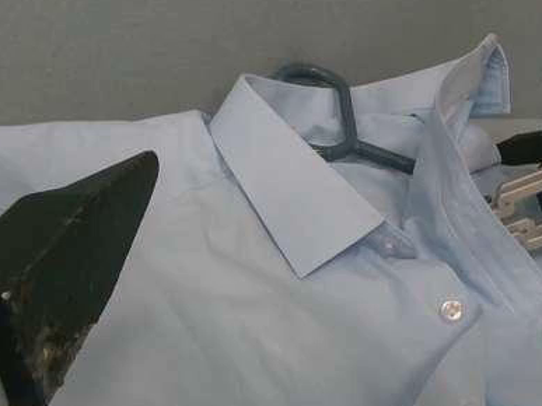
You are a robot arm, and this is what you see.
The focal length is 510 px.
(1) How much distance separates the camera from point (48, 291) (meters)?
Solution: I'd estimate 0.108m.
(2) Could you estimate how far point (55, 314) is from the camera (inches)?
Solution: Point (55, 314) sits about 4.4in away.
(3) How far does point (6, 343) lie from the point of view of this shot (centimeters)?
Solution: Roughly 10.1cm from the viewpoint.
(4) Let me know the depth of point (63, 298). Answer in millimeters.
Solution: The camera is 114mm from point (63, 298).
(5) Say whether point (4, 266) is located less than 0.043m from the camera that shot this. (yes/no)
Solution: No.
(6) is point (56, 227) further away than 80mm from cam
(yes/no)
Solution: Yes.
